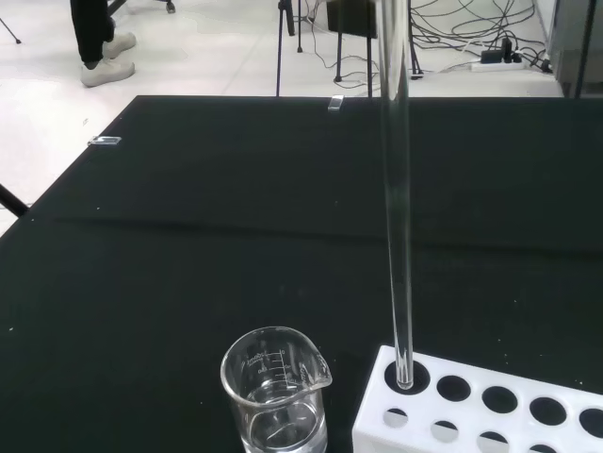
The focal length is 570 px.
From where the picture was taken, the surface at (474, 298) is about 0.545 m away.
From where the picture was taken, the surface at (388, 342) is about 0.516 m away.
From where the picture was taken, the rack at (481, 405) is about 0.360 m away.
From where the picture was taken, the surface at (209, 248) is about 0.641 m away.
From where the picture was taken, the surface at (350, 246) is about 0.619 m away.
From where the picture was taken, the surface at (74, 368) is about 0.529 m away.
